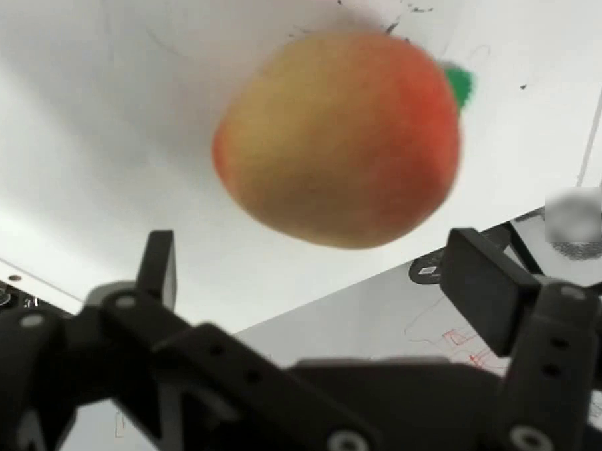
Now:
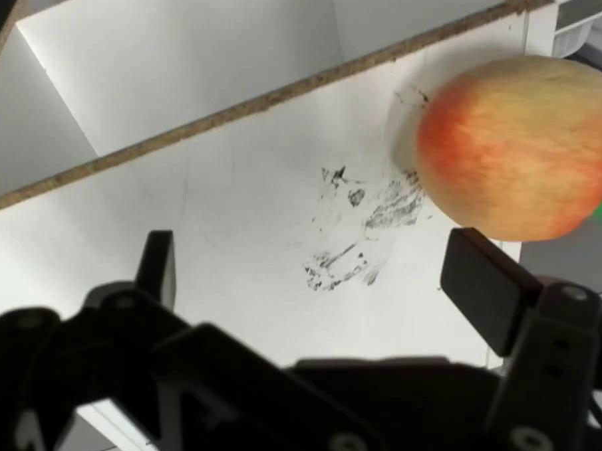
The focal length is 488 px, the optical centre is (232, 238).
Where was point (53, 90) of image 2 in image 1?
out of view
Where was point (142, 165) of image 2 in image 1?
out of view
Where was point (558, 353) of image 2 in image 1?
on the gripper
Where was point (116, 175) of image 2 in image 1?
out of view
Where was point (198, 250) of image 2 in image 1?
[144, 56]
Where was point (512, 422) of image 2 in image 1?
on the gripper
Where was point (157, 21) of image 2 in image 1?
out of view
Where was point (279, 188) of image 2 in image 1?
out of view
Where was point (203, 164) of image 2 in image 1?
out of view
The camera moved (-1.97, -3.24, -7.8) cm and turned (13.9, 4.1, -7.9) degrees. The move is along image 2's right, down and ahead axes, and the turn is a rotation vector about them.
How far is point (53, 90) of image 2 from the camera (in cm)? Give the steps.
Same point in image 1: out of view, so can't triangulate
Estimated depth ~ 45.8 cm
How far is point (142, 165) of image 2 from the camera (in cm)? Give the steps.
Same point in image 1: out of view, so can't triangulate
Estimated depth ~ 21.9 cm
